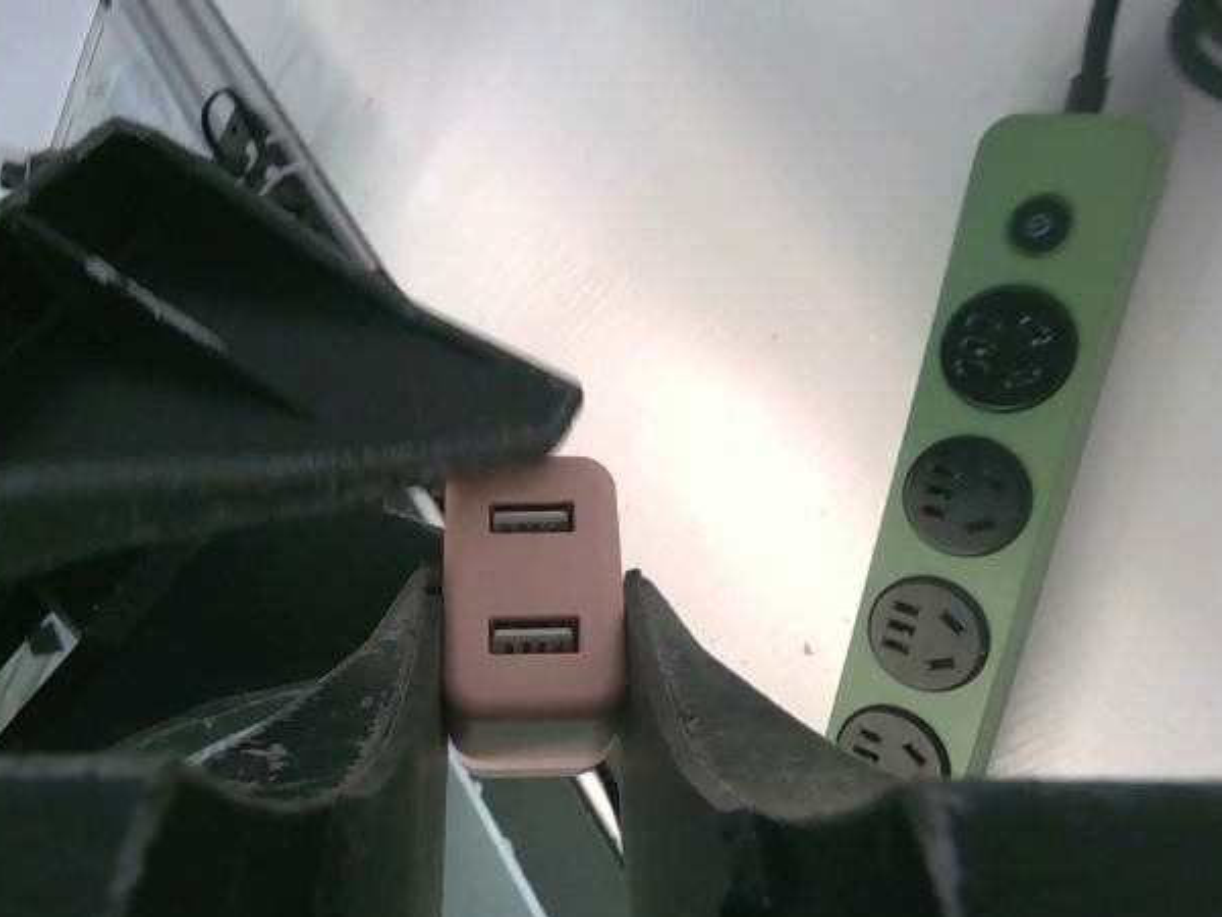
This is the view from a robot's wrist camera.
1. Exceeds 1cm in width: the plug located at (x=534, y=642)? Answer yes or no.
Yes
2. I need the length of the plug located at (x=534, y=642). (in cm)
Approx. 4.5cm
